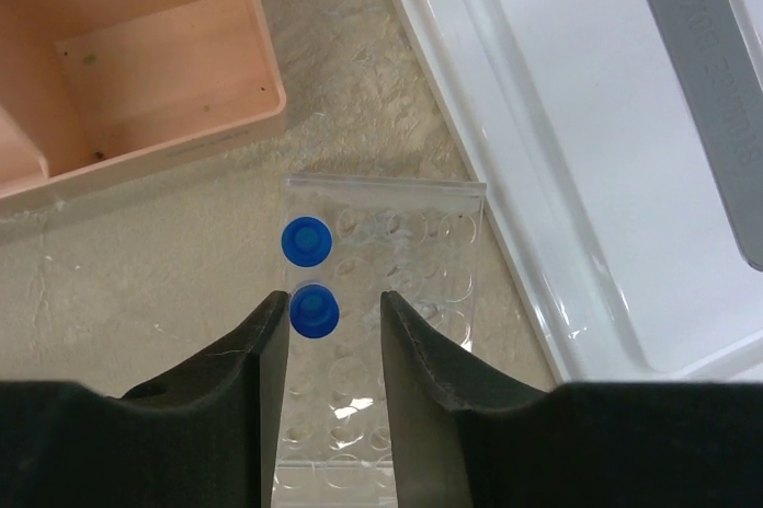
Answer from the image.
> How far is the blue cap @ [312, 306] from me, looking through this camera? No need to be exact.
12 centimeters
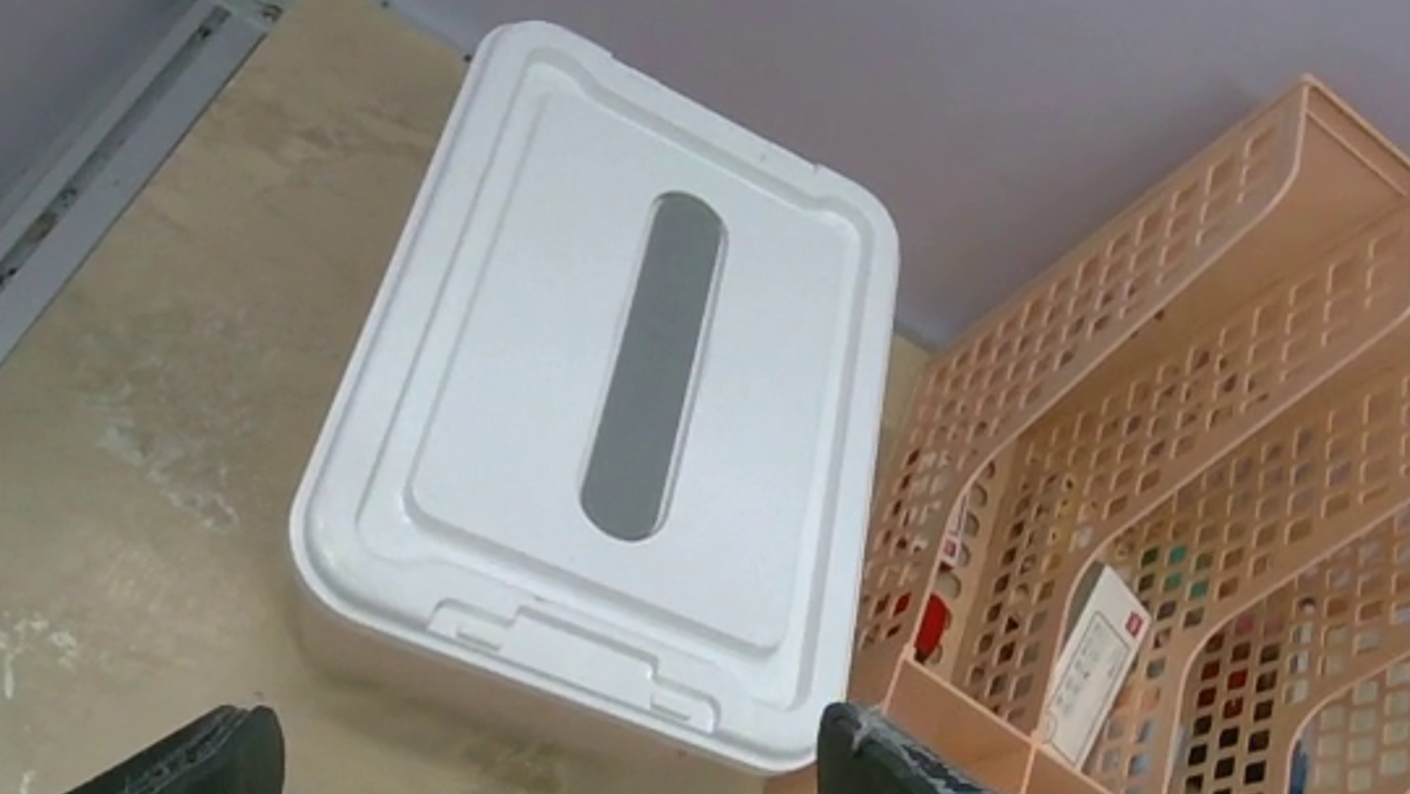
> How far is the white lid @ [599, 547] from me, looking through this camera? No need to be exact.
40 centimeters
